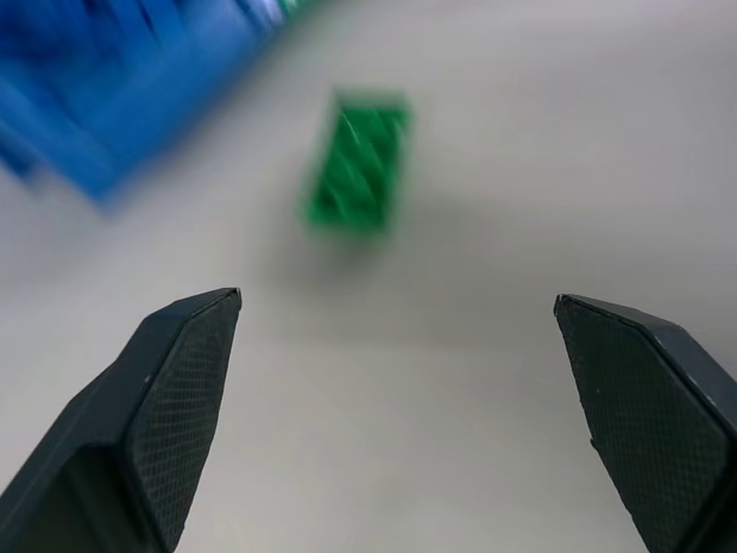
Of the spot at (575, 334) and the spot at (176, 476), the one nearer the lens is the spot at (176, 476).
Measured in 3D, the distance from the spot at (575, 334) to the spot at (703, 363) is 2.8 cm.
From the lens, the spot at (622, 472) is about 7.5 cm away.
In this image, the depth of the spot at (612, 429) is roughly 7.8 cm.
